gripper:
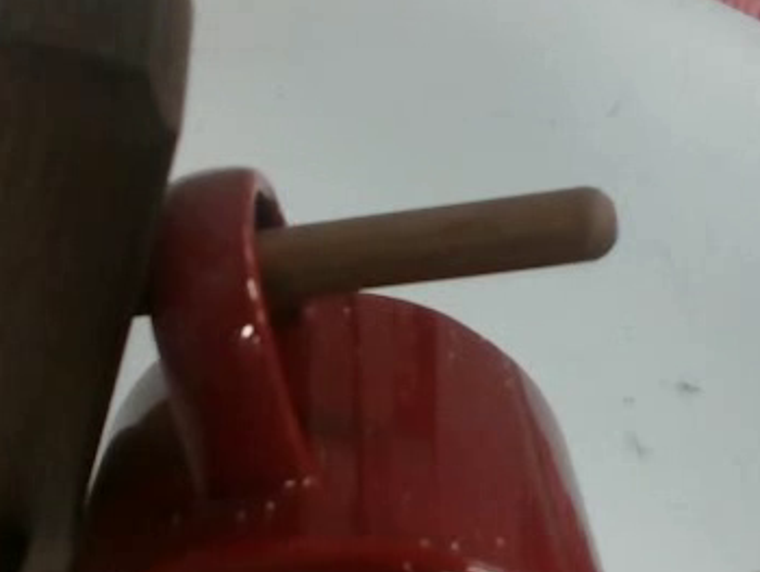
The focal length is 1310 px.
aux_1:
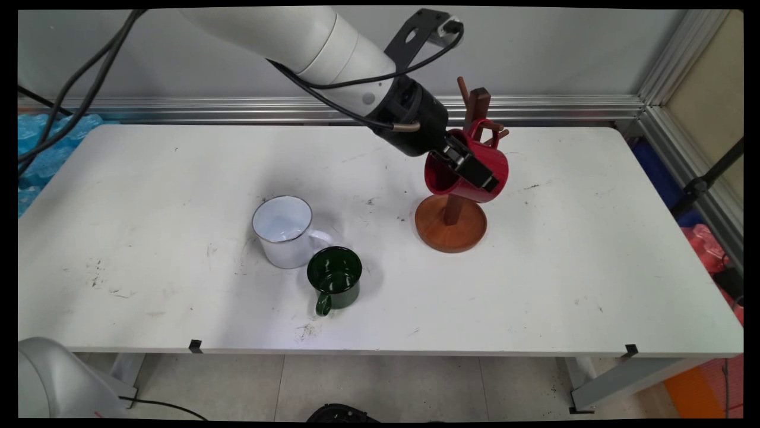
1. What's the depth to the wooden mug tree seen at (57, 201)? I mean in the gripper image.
approximately 13.8 cm
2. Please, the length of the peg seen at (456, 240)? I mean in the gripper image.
approximately 4.1 cm
